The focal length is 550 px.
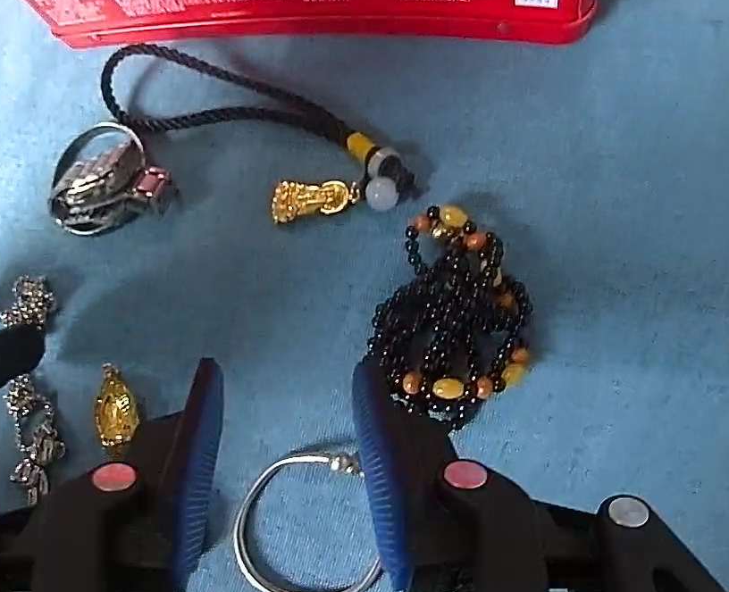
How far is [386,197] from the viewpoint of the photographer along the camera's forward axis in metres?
0.164

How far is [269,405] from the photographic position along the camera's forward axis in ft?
0.523

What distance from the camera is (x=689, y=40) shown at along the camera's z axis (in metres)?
0.165

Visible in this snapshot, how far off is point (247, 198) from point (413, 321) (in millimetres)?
72

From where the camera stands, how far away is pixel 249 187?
0.182 metres

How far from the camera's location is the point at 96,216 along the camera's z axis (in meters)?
0.185

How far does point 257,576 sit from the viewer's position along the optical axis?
14.4 centimetres

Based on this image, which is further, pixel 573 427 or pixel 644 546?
pixel 573 427

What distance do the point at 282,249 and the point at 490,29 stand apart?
10.7 cm

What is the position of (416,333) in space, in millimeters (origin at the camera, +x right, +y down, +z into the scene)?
(15, 11, 153)

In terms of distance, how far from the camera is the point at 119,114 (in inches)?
7.77

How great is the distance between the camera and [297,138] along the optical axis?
18.4 cm

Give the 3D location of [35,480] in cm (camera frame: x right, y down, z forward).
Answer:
(-11.4, 7.0, 16.3)

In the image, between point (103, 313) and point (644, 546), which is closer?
point (644, 546)

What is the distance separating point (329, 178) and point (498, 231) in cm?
5.8

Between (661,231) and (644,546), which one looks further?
(661,231)

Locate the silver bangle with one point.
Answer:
(301,527)

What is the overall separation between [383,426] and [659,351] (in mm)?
95
